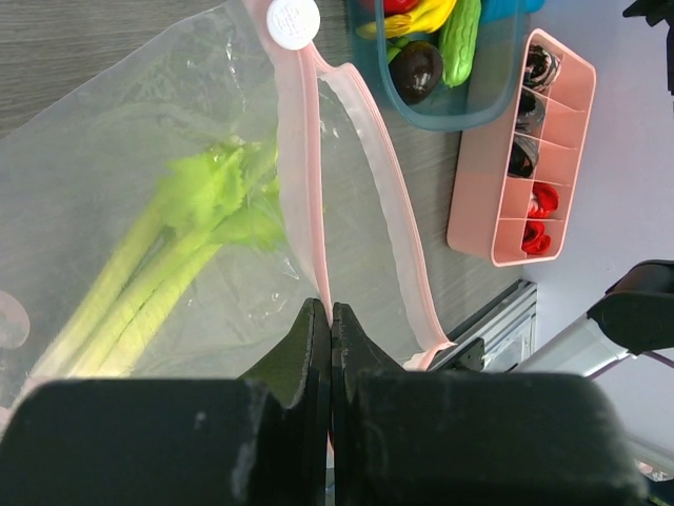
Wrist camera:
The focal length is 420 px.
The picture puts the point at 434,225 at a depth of 23 in.
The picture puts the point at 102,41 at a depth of 12 in.
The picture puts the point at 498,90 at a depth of 20 in.
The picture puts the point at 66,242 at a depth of 12 in.
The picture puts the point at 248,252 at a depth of 15 in.
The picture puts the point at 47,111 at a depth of 11 in.
